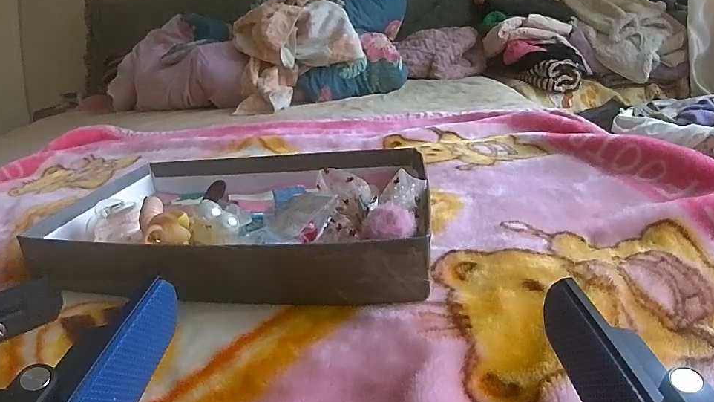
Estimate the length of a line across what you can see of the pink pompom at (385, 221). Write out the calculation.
Physical size ≈ 2.9 cm
Endpoints: (364, 221), (414, 221)
Size in the image = 414 − 364 = 50 px
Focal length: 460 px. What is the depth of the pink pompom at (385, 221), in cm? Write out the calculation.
Depth = focal length × physical size / size in the image = 460 × 2.9 / 50 = 26.7 cm
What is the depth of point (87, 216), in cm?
36.5
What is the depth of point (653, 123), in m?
1.183
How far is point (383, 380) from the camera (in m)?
0.187
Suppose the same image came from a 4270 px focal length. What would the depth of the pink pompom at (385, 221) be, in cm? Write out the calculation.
Depth = focal length × physical size / size in the image = 4270 × 2.9 / 50 = 247.7 cm
